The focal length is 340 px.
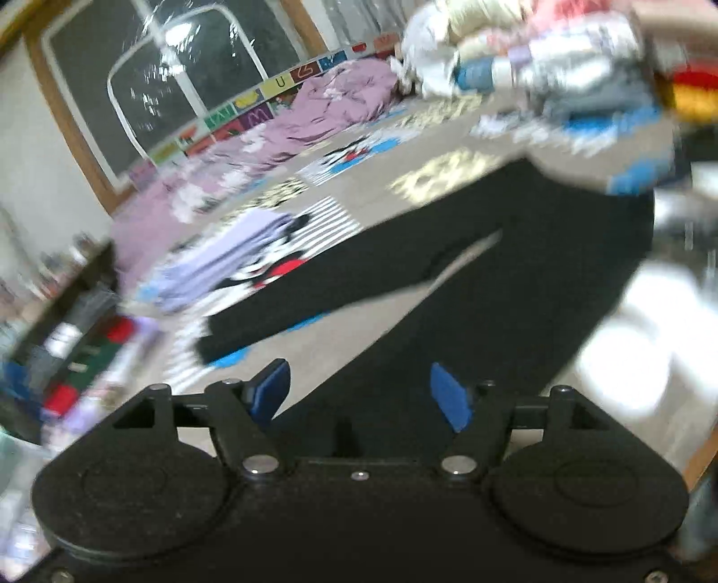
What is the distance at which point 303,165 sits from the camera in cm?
109.0

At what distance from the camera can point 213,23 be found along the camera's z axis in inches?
50.08

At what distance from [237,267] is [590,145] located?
584 mm

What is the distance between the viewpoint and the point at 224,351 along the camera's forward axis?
330mm

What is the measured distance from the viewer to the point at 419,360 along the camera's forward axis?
0.723 ft

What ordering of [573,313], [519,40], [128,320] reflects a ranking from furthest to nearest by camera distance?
[519,40] > [128,320] > [573,313]

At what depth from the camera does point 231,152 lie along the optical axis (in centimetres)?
145.6

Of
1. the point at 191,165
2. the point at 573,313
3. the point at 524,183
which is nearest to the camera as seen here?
the point at 573,313

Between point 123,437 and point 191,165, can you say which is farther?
point 191,165

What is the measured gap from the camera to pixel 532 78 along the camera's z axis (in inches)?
17.04

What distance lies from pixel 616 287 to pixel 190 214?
148.9 cm

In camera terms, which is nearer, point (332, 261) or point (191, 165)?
point (332, 261)

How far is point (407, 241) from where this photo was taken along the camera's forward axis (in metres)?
0.34

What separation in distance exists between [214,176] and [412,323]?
4.660 feet

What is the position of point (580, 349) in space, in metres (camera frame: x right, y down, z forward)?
(0.139, 0.039, 0.174)

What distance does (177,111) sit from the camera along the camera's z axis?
145.1 centimetres

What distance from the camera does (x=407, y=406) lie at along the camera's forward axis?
0.20m

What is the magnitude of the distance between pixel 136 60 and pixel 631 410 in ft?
7.34

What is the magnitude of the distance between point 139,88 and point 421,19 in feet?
4.94

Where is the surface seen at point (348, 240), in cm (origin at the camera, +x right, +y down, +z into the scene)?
(-1.4, -5.7, 39.2)

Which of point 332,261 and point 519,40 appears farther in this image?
point 519,40

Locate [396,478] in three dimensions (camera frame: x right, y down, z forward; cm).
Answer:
(0.7, 3.7, 5.7)

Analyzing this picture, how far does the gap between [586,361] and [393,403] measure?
12.6 centimetres
